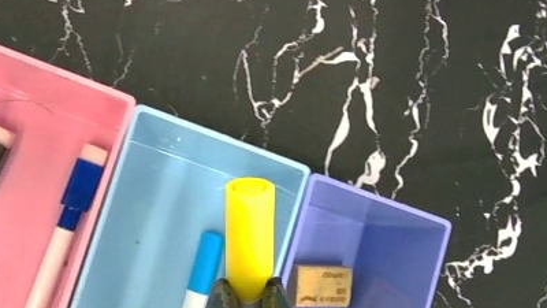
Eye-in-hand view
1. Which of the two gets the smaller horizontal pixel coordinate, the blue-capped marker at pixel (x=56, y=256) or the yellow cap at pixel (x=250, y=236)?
the blue-capped marker
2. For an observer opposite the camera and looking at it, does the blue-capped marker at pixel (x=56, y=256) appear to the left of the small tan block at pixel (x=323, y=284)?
no
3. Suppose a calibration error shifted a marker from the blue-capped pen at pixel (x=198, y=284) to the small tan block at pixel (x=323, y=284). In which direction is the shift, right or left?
right
